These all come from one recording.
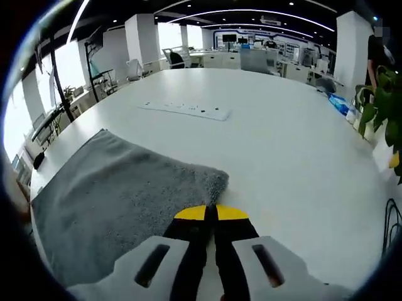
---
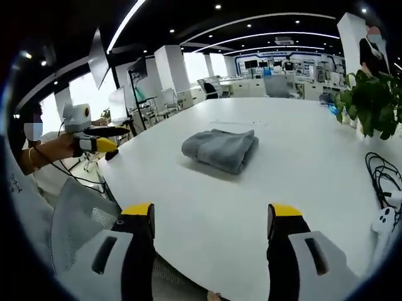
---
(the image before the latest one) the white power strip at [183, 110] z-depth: 12.3 inches
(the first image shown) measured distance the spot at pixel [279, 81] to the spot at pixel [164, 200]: 27.1 inches
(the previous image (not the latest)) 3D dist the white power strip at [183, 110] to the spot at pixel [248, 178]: 8.9 inches
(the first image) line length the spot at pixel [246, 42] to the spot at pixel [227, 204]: 245.4 inches
